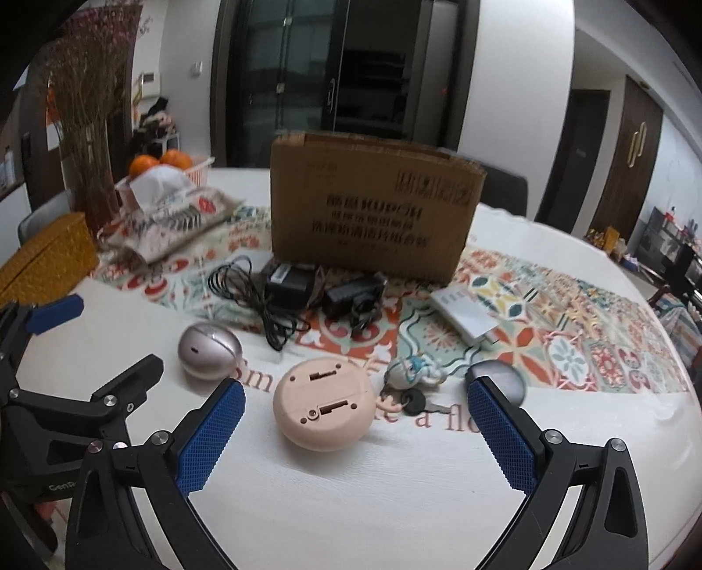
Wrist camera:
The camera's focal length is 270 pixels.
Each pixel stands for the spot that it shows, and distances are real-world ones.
distance between the spot at pixel (166, 312) and the spot at pixel (259, 202): 33 centimeters
3D distance between the spot at pixel (468, 124) and the spot at pixel (207, 141): 163 centimeters
measured depth of the spot at pixel (207, 141): 140 centimeters
camera depth of the spot at pixel (166, 312): 25 centimeters
nearest pick (the spot at pixel (226, 304), the spot at pixel (244, 343)): The spot at pixel (244, 343)
